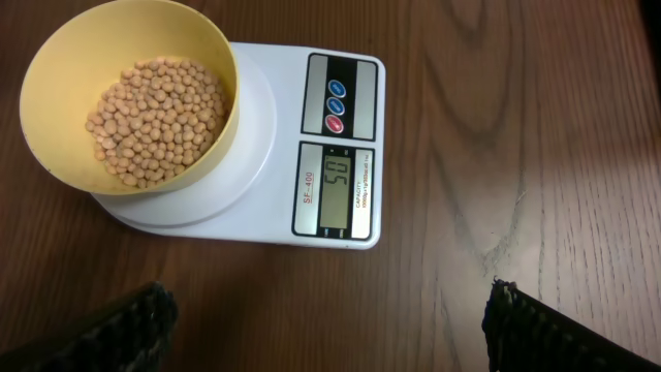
**For this image, determine the depth of the white scale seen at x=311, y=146. No need to be exact.**
0.24 m from the camera.

**how far till the fingertips are even with the pale-yellow bowl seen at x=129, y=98
No need to be exact.**
About 0.15 m, forward only.

**Which side of the fingers is the pale-yellow bowl on, and how far over? No need to be exact.**
For the pale-yellow bowl: 0.14 m left.

**Looking at the wrist feed, should the fingers be moved up or down to point at the pale-yellow bowl?**
Up.

